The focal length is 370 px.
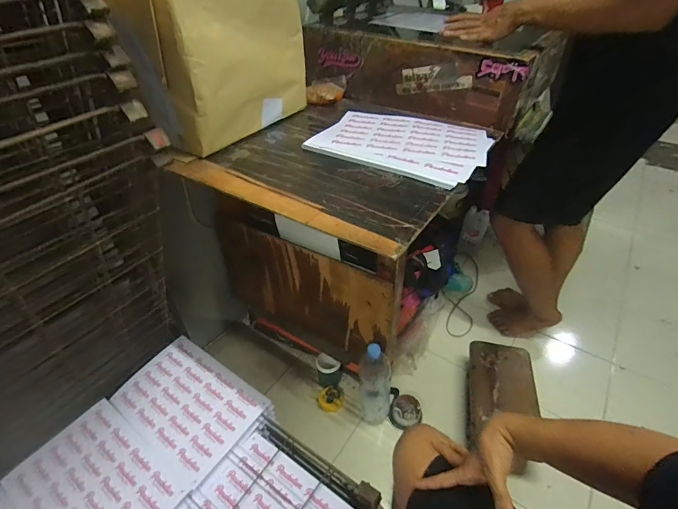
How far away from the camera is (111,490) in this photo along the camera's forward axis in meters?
0.708

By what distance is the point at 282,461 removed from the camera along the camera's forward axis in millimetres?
762

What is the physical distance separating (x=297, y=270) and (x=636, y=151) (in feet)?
3.354

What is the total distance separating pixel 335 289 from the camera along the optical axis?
0.972 m

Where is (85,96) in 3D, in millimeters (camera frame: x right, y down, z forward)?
(-330, -206, 484)

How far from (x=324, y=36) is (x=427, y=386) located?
1071 millimetres

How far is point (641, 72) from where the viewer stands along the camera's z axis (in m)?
0.917

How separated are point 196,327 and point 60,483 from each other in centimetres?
54.6

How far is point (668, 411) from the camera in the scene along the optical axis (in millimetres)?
1096

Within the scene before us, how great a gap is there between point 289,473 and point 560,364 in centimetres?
105.3

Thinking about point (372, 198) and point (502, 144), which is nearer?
point (372, 198)

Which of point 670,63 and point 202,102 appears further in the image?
point 670,63

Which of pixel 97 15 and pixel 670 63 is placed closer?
pixel 97 15

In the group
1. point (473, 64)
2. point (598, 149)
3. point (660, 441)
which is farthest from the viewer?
point (598, 149)

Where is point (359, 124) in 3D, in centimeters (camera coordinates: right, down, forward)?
(4.6, -29.8, 85.1)

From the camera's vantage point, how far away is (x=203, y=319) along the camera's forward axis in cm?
123.7

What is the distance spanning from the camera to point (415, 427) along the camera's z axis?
0.631 meters

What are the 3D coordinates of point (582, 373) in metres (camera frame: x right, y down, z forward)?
(0.835, 0.410, 1.272)

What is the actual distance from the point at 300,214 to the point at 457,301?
3.412 ft

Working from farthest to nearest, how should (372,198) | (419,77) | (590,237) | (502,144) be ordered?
(590,237), (502,144), (419,77), (372,198)

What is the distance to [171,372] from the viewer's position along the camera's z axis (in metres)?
0.901

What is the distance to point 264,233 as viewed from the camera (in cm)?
100.9

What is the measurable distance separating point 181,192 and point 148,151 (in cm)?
61.9
